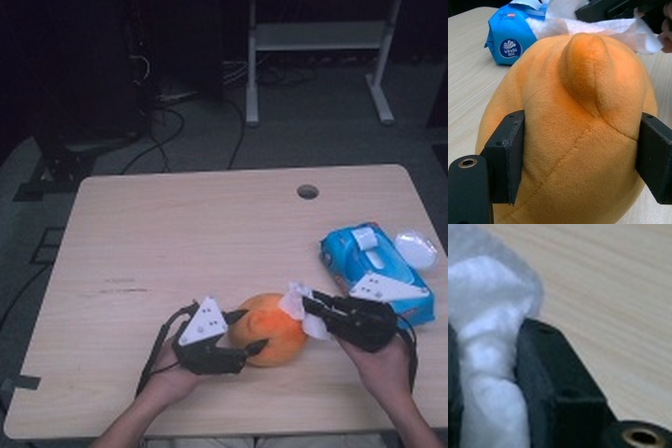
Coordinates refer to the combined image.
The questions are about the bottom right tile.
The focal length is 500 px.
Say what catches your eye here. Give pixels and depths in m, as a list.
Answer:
- white wet wipe [474,295]: 0.104 m

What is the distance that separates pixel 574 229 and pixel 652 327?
0.105 meters

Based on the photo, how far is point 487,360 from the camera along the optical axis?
0.095 m

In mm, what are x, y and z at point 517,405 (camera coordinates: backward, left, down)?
(-88, 8, 12)

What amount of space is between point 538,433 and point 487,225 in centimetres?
29.4

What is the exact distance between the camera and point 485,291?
0.348 feet

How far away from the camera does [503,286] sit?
0.359ft

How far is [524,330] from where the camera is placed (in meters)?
0.100

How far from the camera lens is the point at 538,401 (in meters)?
0.083

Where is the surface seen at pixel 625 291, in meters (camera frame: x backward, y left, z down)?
(-0.303, -0.035, -0.026)

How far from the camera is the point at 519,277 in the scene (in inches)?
4.74

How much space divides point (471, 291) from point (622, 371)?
0.529 ft

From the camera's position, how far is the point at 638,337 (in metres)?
0.274

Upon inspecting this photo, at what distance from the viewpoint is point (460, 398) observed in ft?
0.262

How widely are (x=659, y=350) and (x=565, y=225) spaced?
0.130 meters
